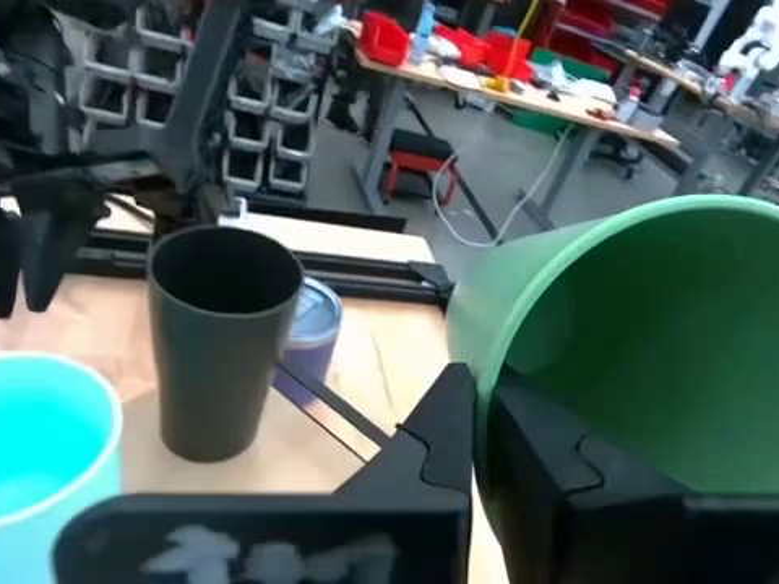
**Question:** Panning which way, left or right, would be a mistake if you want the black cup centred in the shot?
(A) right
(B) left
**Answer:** (A)

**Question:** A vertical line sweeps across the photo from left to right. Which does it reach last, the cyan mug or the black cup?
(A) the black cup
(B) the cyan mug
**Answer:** (A)

